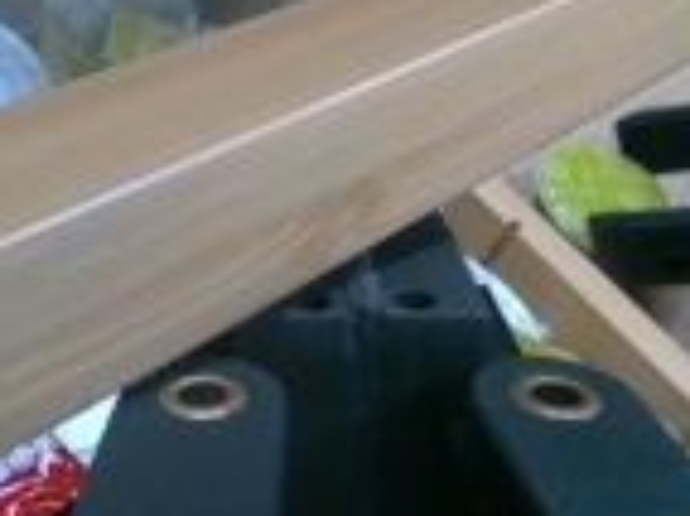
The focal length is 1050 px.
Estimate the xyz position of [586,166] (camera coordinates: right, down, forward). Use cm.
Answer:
(8.2, -3.2, 37.3)

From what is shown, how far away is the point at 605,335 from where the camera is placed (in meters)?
0.28

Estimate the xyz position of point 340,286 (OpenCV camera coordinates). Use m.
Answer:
(-0.001, 0.002, 0.084)

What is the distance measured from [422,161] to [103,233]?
0.03 metres

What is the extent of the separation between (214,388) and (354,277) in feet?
0.06

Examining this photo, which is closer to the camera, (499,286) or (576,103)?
(576,103)

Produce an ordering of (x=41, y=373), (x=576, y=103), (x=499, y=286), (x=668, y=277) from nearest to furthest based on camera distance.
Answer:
(x=41, y=373), (x=576, y=103), (x=499, y=286), (x=668, y=277)

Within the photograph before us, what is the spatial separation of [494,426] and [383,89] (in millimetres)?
27

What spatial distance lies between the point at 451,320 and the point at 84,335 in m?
0.03

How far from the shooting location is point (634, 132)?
1.268 feet

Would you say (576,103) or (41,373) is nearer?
(41,373)

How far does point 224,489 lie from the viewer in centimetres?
6.4

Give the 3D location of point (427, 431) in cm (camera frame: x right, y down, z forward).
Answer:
(0.6, 1.3, 8.2)

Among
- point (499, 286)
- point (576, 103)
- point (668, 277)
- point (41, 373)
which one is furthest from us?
point (668, 277)

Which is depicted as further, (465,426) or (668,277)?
(668,277)

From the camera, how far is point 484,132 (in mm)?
92

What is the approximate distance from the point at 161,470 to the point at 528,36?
1.98 inches

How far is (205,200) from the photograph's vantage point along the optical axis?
7.2cm

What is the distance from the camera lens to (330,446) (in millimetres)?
82

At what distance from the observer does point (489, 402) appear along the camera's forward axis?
7.4 centimetres

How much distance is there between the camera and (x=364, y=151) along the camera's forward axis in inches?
3.23

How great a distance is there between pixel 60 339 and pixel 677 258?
0.934 feet

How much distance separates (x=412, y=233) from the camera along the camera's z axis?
0.305 ft
